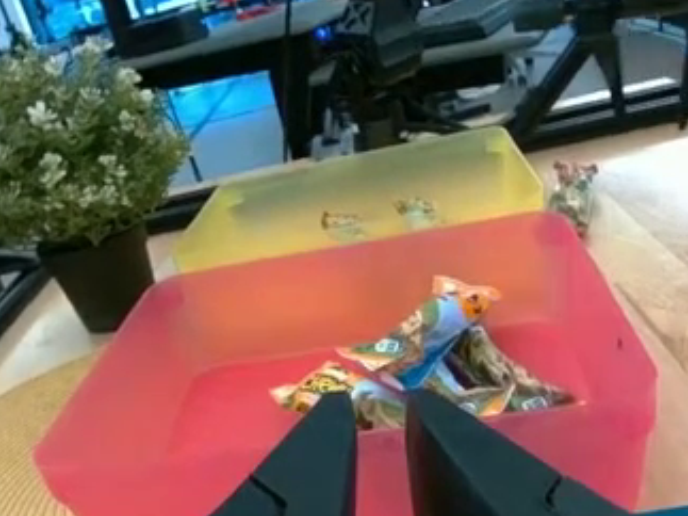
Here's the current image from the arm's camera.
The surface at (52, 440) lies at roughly 0.31m from the camera.
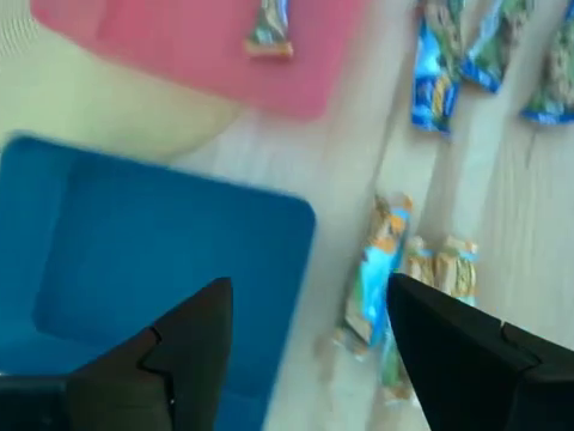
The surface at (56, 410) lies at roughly 0.03m from the camera.
